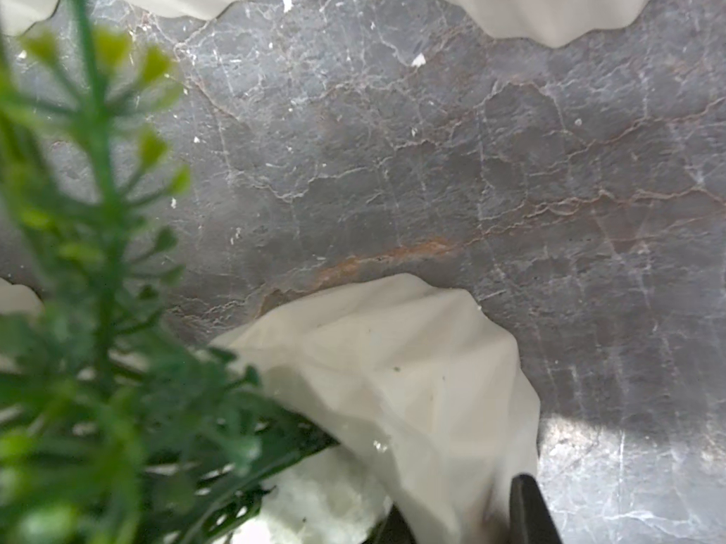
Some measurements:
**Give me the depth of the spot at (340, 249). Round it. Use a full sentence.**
The estimated depth of the spot at (340, 249) from the camera is 0.17 metres.

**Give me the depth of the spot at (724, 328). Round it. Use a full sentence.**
The estimated depth of the spot at (724, 328) from the camera is 0.12 metres.

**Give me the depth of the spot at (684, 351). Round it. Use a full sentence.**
The estimated depth of the spot at (684, 351) from the camera is 0.12 metres.

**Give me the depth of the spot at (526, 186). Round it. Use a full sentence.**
The estimated depth of the spot at (526, 186) from the camera is 0.14 metres.

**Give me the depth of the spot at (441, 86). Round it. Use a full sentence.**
The estimated depth of the spot at (441, 86) from the camera is 0.15 metres.

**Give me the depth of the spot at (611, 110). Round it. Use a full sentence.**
The estimated depth of the spot at (611, 110) from the camera is 0.12 metres.

